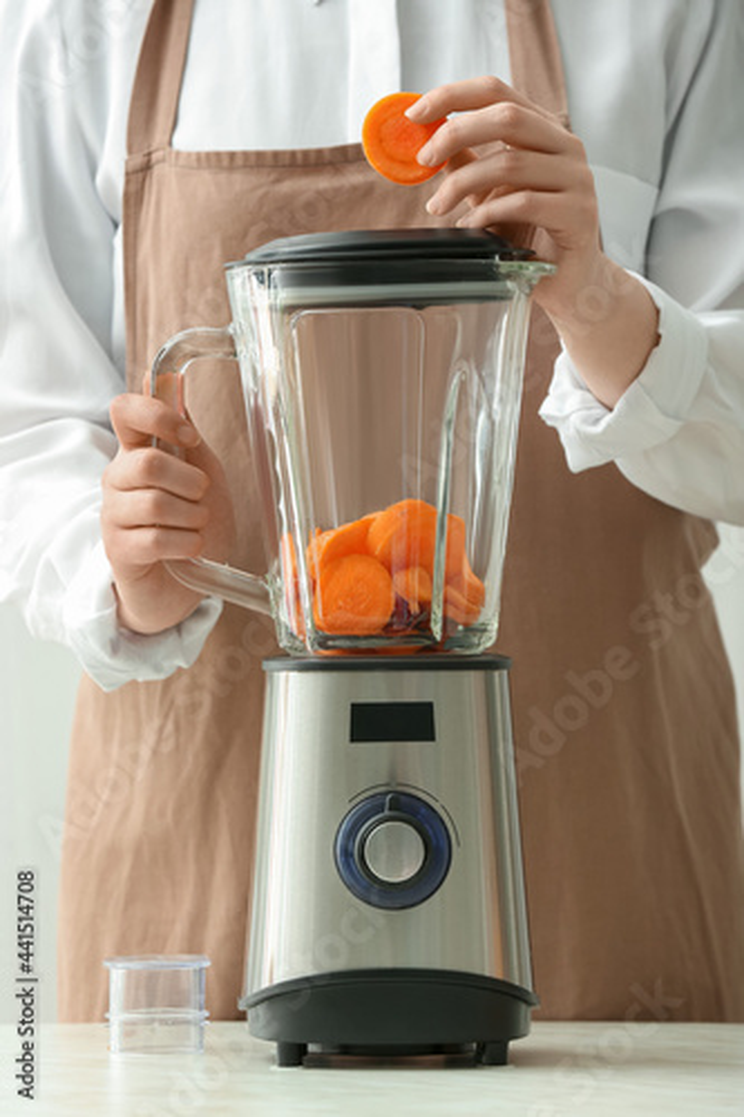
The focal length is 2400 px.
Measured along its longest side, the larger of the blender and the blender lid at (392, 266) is the blender.
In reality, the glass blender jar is 182 millimeters wide.
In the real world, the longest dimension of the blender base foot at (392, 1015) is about 131 millimeters.
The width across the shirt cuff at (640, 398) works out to 103 millimeters.
